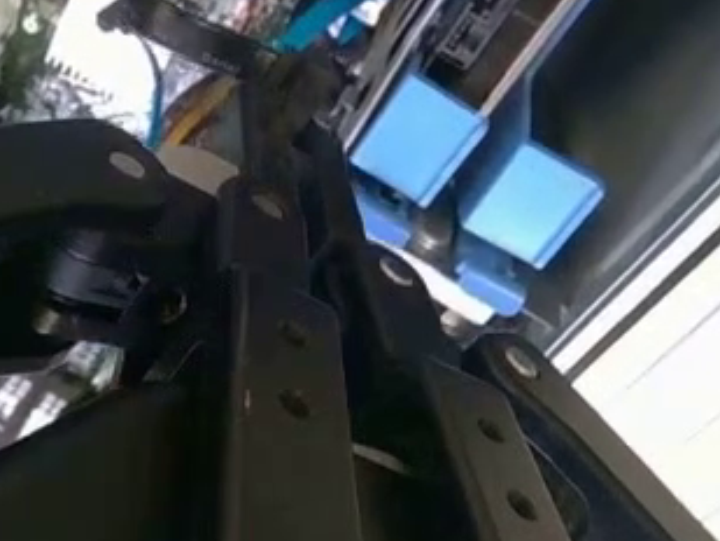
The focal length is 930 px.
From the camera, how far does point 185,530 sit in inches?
2.97

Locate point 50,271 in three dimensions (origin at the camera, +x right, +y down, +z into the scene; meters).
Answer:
(-0.036, 0.000, 0.104)

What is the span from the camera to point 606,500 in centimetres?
10.6

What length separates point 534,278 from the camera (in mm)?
227

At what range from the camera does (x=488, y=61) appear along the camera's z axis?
0.659 feet

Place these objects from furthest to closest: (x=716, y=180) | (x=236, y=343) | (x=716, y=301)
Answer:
(x=716, y=301), (x=716, y=180), (x=236, y=343)

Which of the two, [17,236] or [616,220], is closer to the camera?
[17,236]

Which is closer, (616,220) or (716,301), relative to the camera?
(616,220)

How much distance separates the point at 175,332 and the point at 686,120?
0.164 meters

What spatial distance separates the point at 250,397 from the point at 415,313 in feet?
0.136

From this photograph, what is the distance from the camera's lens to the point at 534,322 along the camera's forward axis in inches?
9.38

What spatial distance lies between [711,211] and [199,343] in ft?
0.440

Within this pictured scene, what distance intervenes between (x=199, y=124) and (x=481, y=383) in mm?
227

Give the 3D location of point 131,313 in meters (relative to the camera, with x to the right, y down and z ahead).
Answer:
(-0.028, 0.005, 0.111)

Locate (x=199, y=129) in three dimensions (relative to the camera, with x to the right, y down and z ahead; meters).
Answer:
(-0.054, -0.047, 0.305)

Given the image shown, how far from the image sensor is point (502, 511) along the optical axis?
0.085 meters

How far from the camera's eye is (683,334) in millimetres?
412

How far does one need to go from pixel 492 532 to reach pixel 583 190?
13.9cm

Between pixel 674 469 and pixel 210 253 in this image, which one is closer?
pixel 210 253

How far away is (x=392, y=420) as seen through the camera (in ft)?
0.345

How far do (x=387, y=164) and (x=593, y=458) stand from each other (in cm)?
11.6

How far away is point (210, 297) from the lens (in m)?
0.100

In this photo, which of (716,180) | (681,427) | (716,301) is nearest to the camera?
(716,180)
